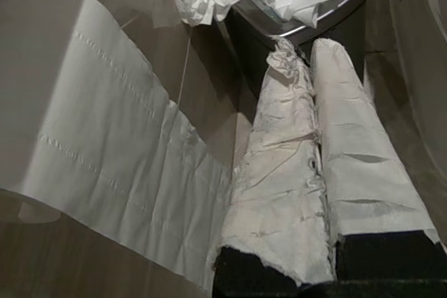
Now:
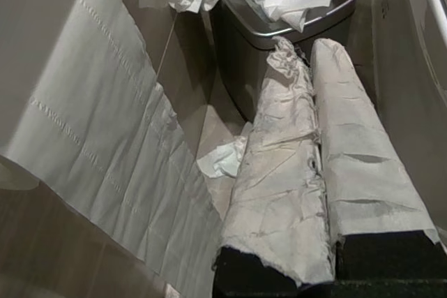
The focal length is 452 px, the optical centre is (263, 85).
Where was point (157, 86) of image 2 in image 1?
[170, 104]
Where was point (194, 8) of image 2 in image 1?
[207, 20]
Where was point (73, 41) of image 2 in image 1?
[75, 74]
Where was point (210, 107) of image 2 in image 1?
[240, 115]
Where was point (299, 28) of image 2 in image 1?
[312, 24]
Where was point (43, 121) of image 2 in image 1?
[55, 155]
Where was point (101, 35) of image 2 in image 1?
[103, 63]
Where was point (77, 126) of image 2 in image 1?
[91, 155]
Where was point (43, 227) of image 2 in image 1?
[86, 253]
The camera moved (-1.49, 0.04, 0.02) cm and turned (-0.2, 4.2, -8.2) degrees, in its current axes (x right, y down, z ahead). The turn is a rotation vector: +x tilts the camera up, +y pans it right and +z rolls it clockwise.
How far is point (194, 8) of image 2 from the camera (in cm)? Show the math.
Same point in image 1: (207, 20)
Lens distortion: small
With the camera's turn undone = (207, 20) rotated by (0.2, -4.2, 8.2) degrees = (183, 8)
Disparity in x = 183 - 194 = -11 px
Pixels from centre = 183 - 263 = -80 px
Depth = (focal length * move right - pixels from centre * move ahead) / disparity = (452 * (-1.49) - (-80) * 0.02) / (-11) = (-673.48 - (-1.6)) / (-11) = -671.88 / (-11) = 61.1 cm
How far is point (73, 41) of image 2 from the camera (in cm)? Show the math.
Same point in image 1: (75, 74)
Lens distortion: small
With the camera's turn undone = (75, 74) rotated by (0.2, -4.2, 8.2) degrees = (39, 42)
Disparity in x = 39 - 73 = -34 px
Pixels from centre = 39 - 263 = -224 px
Depth = (focal length * move right - pixels from centre * move ahead) / disparity = (452 * (-1.49) - (-224) * 0.02) / (-34) = (-673.48 - (-4.48)) / (-34) = -669 / (-34) = 19.7 cm
